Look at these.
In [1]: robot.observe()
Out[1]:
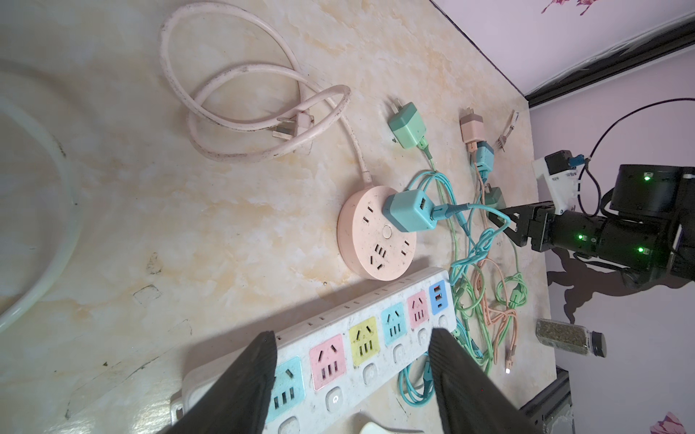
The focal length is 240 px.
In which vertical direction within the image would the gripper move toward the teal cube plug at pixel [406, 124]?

Up

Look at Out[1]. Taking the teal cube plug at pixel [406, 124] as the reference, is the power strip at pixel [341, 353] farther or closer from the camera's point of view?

Closer

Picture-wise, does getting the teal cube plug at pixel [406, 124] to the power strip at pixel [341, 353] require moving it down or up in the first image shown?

Down

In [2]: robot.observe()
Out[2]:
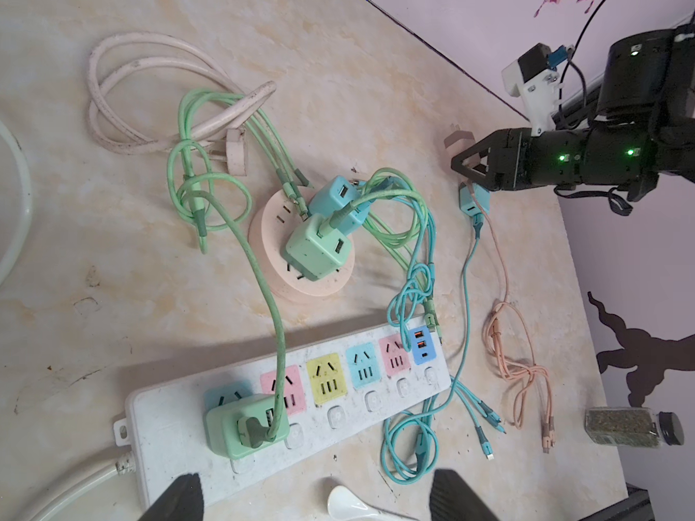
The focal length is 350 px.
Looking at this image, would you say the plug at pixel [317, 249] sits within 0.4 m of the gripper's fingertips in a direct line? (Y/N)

Y

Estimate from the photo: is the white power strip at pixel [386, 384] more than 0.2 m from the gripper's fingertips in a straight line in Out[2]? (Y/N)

Y

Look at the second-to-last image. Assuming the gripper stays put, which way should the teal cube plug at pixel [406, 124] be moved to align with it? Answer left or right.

Left

